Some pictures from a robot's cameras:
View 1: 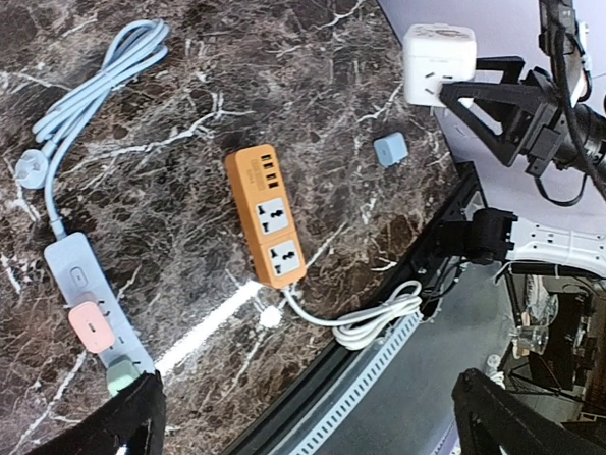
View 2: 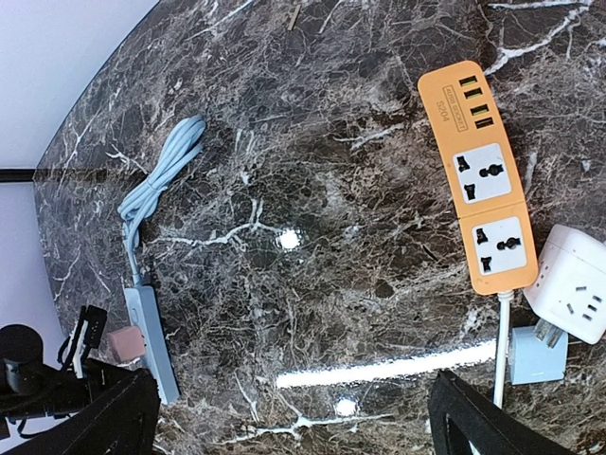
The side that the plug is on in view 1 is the left.
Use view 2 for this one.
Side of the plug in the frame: right.
